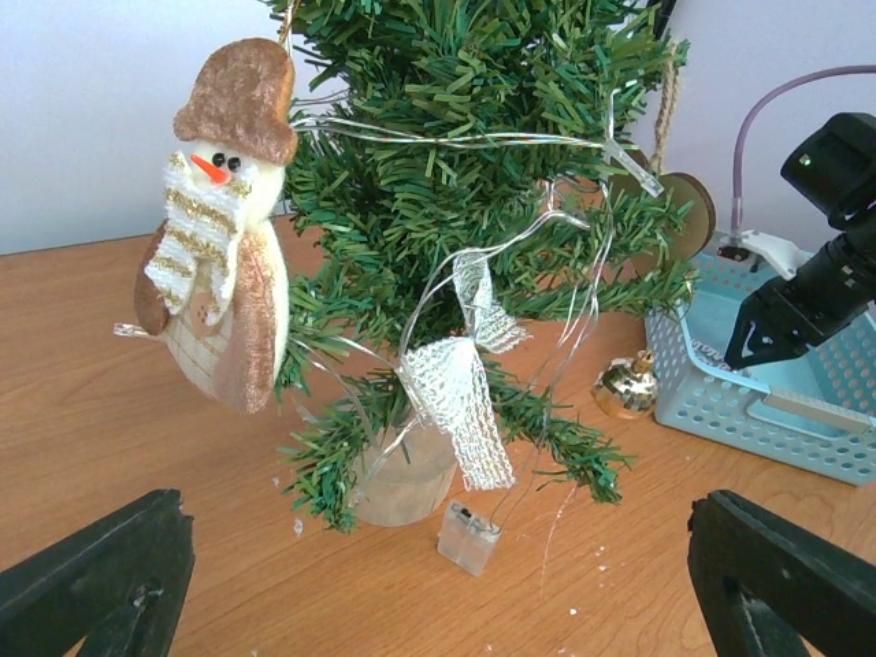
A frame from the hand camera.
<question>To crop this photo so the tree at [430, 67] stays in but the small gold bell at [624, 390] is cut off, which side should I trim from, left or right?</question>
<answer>Right.</answer>
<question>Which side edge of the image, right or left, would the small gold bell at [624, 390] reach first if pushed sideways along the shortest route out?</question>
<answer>Right.</answer>
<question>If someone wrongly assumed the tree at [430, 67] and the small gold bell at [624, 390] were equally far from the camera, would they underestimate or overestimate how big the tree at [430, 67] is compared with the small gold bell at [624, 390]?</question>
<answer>Overestimate.</answer>
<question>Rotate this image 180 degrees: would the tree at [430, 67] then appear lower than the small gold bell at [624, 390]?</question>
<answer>Yes.</answer>
